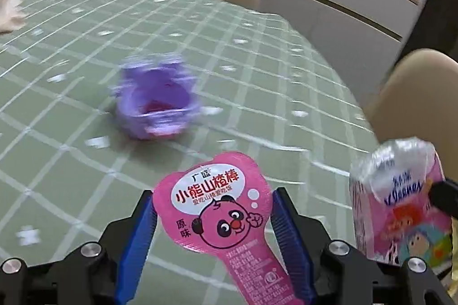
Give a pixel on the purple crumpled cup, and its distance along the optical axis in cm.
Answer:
(154, 102), 24.3 centimeters
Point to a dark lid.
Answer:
The camera can't see the dark lid from here.
